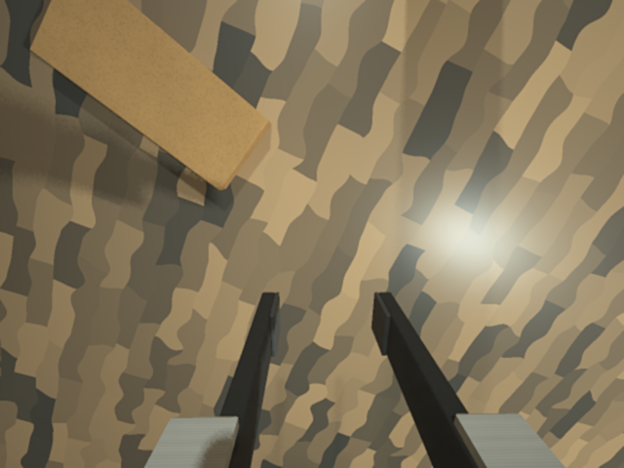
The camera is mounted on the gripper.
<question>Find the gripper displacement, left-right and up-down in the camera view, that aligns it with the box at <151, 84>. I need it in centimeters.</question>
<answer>left 13.8 cm and up 14.1 cm</answer>
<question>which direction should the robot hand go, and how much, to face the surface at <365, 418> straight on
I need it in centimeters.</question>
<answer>right 6.9 cm and down 26.5 cm</answer>
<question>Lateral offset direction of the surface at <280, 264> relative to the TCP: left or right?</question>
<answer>left</answer>
